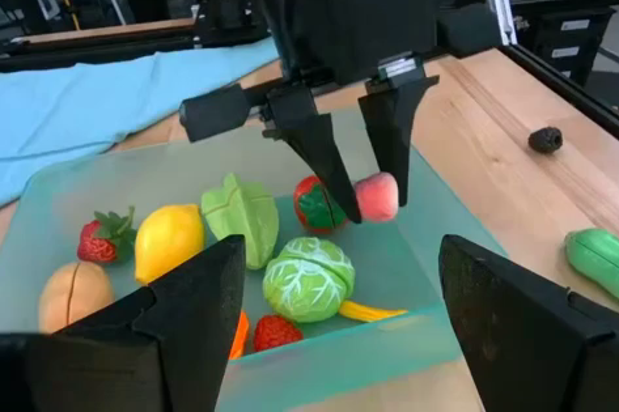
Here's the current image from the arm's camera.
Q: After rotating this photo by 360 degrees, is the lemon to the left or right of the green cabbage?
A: left
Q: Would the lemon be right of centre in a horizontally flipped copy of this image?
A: yes
